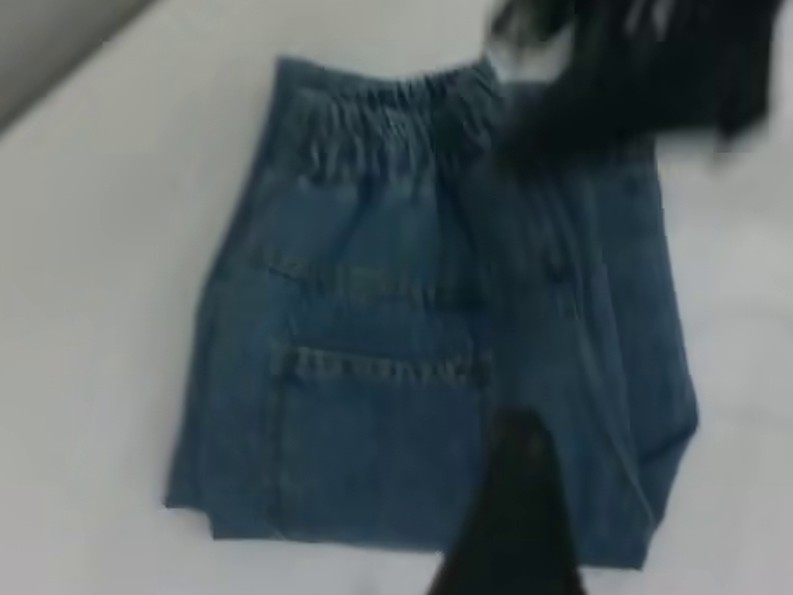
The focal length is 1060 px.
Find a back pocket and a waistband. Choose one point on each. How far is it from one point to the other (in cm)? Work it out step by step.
Back pocket: pixel (377, 436), depth ≈ 53.8 cm
Waistband: pixel (339, 124), depth ≈ 60.4 cm
Gap in the image plane ≈ 16.8 cm
Depth gap = 60.4 - 53.8 = 6.6 cm
Distance = sqrt(gap in the image plane^2 + depth gap^2) = sqrt(16.8^2 + 6.6^2) = 18.0 cm
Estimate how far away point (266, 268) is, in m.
0.573
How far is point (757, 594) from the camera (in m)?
0.557
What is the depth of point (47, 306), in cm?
59.7
